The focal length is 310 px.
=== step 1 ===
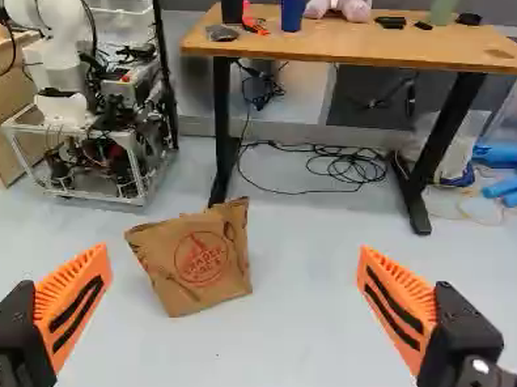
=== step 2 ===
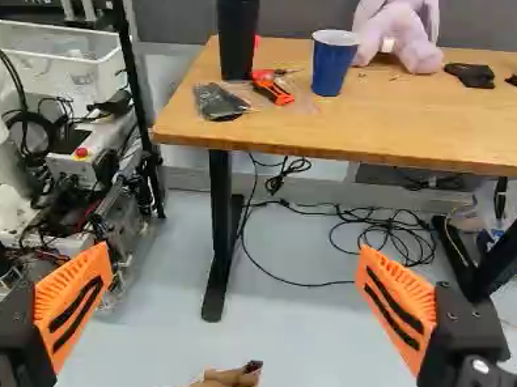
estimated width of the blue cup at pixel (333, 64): 7.5 cm
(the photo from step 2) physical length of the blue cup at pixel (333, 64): 13.1 cm
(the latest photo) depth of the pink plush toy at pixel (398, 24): 72.2 cm
